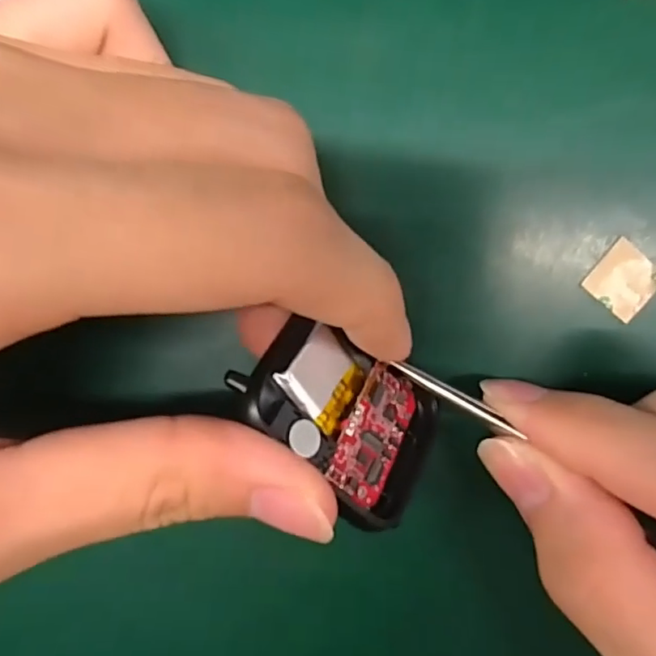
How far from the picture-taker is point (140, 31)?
0.113 m

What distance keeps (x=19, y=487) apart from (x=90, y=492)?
0.033 ft

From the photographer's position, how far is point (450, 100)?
0.865ft

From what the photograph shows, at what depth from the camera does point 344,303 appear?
0.090 m

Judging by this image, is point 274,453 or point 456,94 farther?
point 456,94

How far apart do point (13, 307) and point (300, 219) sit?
3.7 cm

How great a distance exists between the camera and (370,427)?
0.120 meters

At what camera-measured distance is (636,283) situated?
0.130 metres

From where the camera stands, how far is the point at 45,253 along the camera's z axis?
2.66 inches

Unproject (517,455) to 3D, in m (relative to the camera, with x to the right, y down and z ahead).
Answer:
(0.039, 0.026, 0.113)

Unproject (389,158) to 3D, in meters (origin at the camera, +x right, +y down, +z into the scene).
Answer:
(0.031, -0.084, 0.273)

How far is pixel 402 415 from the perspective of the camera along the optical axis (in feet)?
0.415

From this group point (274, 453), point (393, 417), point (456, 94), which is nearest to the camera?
point (274, 453)

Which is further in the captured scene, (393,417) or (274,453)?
(393,417)

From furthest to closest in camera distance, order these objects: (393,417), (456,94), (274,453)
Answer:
(456,94)
(393,417)
(274,453)

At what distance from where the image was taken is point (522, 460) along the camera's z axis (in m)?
0.112

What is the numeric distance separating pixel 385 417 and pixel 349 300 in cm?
4.2

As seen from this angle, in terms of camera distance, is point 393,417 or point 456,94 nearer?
point 393,417

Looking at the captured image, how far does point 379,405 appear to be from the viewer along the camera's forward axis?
0.403 feet

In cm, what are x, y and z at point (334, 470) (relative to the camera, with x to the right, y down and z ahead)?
(0.2, 2.9, 11.2)

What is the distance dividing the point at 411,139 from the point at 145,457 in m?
0.221

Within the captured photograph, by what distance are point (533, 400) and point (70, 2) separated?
11.8cm
